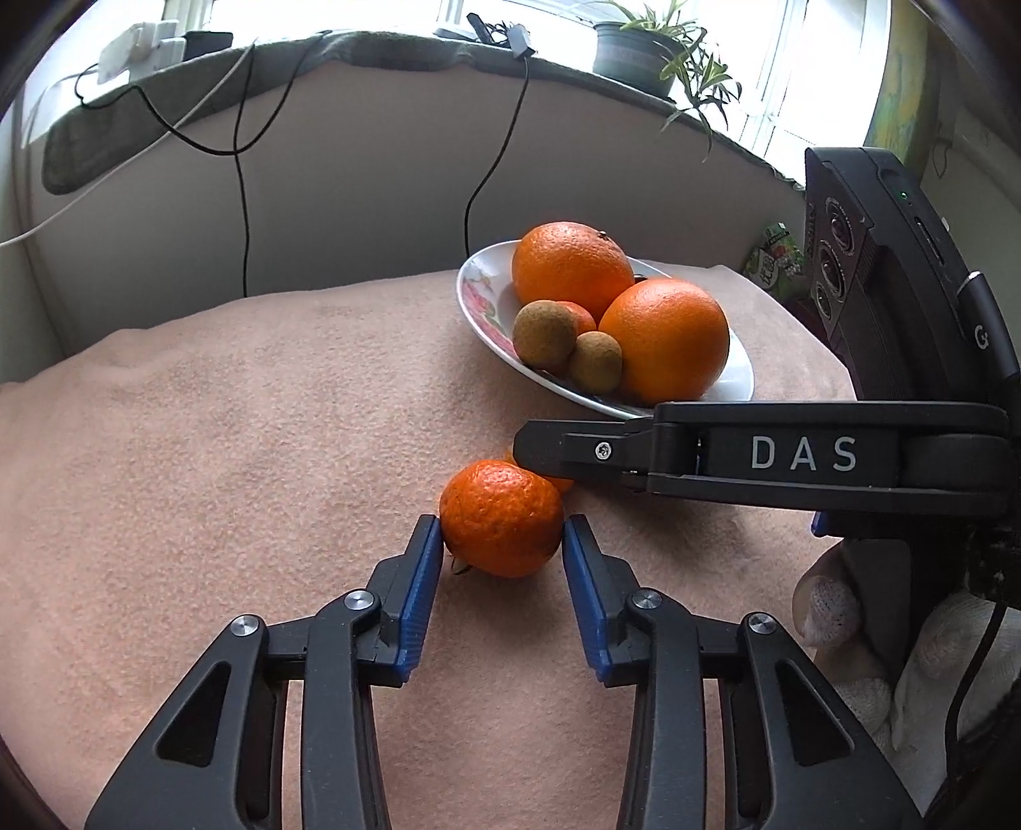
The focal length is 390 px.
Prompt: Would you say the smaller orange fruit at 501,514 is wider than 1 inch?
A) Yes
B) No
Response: A

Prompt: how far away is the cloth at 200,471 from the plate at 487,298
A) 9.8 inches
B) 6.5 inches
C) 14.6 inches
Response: B

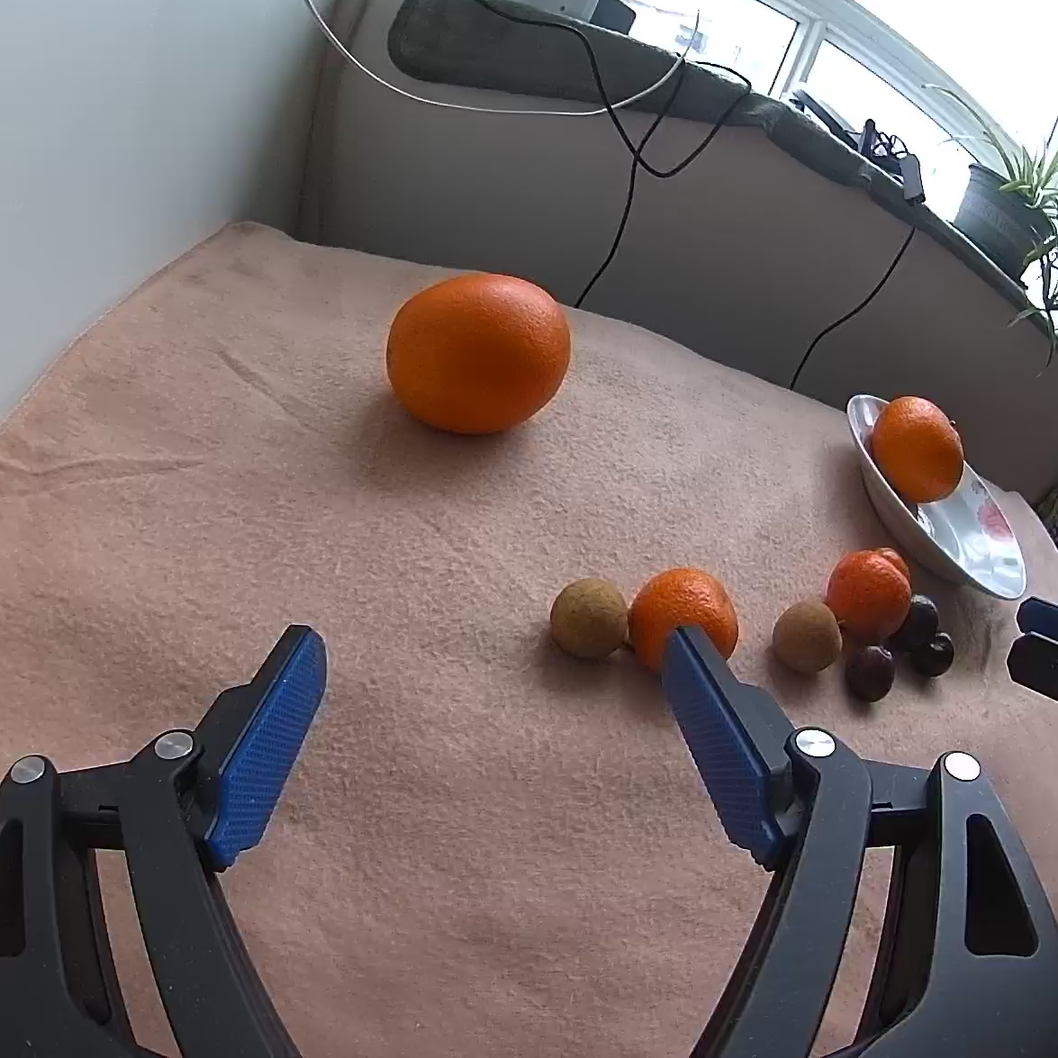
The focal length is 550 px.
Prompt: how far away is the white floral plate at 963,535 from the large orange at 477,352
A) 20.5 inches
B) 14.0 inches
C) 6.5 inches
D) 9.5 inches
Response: B

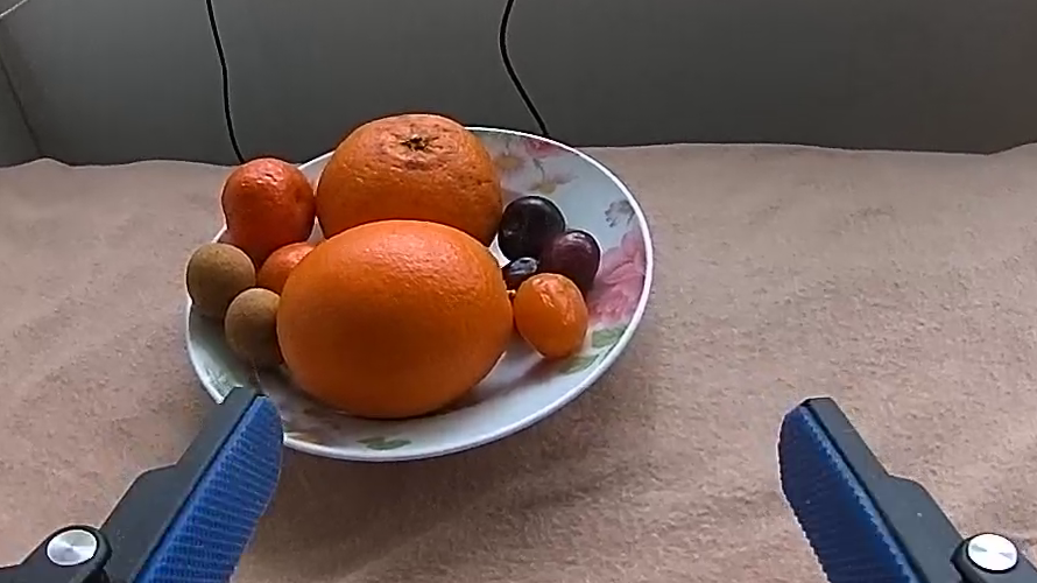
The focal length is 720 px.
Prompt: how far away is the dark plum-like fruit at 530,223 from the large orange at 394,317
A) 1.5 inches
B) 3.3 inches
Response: B

